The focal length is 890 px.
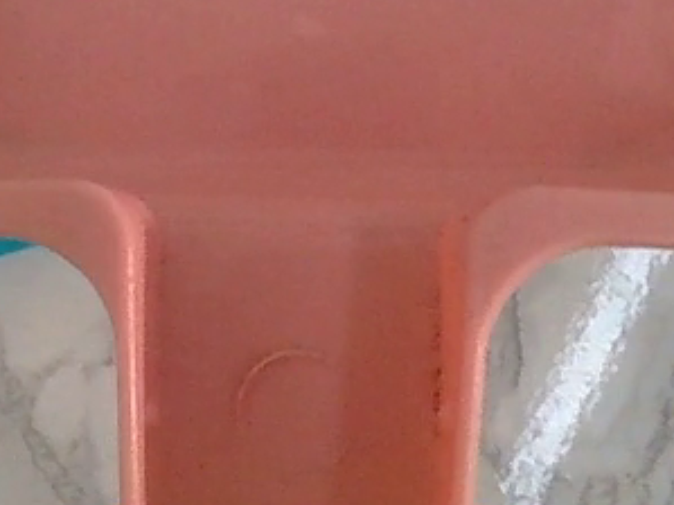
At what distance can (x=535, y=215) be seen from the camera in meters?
0.06

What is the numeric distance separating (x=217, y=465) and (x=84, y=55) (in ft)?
0.19

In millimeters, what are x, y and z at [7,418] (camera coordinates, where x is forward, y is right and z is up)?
(175, -67, -34)

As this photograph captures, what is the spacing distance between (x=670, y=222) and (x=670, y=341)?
0.12 m

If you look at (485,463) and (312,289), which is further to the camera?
(485,463)

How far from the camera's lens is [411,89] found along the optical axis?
0.341 feet

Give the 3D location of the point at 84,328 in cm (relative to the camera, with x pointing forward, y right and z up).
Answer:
(17.2, -5.0, -1.5)

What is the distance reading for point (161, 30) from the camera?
10.3 centimetres

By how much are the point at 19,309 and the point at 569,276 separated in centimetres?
10.7

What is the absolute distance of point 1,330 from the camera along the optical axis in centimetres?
17.1

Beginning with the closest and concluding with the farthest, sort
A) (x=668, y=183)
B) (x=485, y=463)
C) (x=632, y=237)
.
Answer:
(x=632, y=237), (x=668, y=183), (x=485, y=463)

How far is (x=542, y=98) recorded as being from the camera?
10.4 cm

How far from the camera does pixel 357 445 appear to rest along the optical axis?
66 millimetres

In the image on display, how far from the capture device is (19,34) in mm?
102

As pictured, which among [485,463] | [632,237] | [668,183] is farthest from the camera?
[485,463]

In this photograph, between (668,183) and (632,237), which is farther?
(668,183)

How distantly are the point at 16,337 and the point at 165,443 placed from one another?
0.387 feet

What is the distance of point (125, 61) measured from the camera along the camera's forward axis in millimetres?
103

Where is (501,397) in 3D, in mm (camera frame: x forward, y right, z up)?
(177, 33, -29)

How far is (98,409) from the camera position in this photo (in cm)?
17.5

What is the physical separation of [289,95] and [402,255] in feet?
0.14

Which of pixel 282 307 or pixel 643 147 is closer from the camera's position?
pixel 282 307

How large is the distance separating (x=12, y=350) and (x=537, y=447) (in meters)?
0.11
